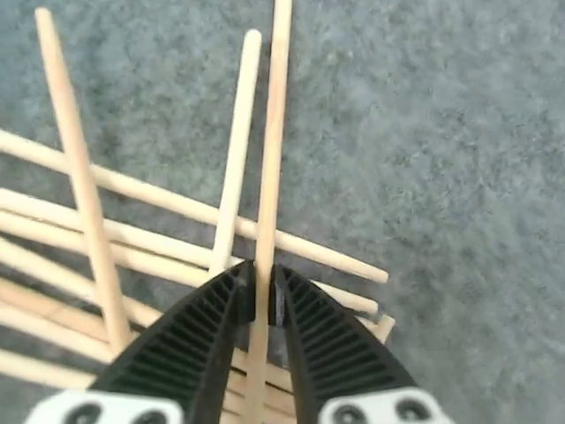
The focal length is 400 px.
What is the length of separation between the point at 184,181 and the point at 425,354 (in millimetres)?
114

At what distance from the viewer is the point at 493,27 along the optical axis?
171 millimetres

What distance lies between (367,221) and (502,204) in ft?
0.203

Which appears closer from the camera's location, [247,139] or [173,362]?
[173,362]

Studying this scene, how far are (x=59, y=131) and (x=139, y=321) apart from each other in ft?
0.222

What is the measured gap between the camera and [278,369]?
13.7cm

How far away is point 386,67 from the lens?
160mm

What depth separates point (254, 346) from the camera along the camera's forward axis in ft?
0.433

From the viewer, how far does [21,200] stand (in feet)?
0.407

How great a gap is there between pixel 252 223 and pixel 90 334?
0.206ft

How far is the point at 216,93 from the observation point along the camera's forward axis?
0.472 ft

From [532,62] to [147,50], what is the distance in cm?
16.0

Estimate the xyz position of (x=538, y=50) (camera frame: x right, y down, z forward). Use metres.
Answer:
(0.109, -0.072, 0.176)

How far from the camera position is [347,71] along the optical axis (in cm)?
15.6

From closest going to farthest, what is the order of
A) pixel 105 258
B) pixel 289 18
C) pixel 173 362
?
pixel 173 362 → pixel 105 258 → pixel 289 18

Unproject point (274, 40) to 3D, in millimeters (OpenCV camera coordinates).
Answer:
(-6, -63, 145)

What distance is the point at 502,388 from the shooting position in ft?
0.545

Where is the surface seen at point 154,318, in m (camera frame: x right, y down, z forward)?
(-0.045, 0.035, 0.131)

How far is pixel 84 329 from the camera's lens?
4.97 inches

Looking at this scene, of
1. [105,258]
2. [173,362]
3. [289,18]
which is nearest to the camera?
[173,362]

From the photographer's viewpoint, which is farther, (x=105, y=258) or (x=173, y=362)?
(x=105, y=258)

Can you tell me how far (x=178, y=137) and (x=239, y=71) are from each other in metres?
0.033

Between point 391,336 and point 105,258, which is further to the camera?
point 391,336
